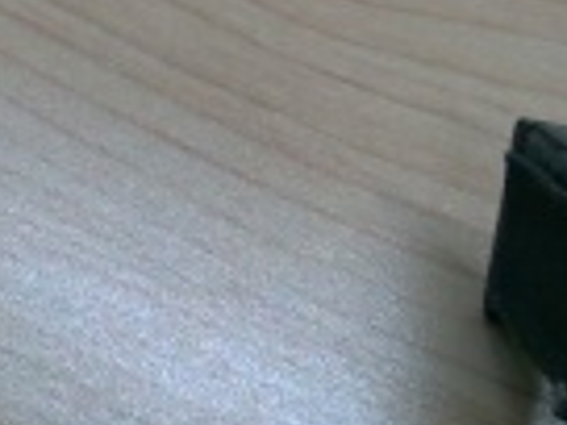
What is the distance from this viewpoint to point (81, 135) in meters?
0.11

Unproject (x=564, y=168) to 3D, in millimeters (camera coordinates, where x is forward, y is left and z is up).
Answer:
(87, -23, 4)

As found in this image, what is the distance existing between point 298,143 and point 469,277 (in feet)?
0.08

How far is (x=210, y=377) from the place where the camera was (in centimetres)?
10.3

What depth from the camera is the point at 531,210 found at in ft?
0.29

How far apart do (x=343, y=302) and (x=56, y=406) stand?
3.5 centimetres

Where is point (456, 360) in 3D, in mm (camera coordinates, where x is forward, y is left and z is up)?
(110, -18, -16)

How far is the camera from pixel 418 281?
0.371 ft

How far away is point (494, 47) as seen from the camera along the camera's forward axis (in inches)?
5.08

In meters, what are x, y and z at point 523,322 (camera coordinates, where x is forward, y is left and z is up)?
(0.099, -0.022, -0.010)

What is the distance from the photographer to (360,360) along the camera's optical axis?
0.353ft

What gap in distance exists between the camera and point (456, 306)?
0.11 m

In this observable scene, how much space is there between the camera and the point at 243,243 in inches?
4.33

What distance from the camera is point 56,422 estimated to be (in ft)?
0.32

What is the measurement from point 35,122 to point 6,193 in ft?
0.03

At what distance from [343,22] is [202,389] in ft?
0.17

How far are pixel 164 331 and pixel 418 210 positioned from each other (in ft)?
0.11
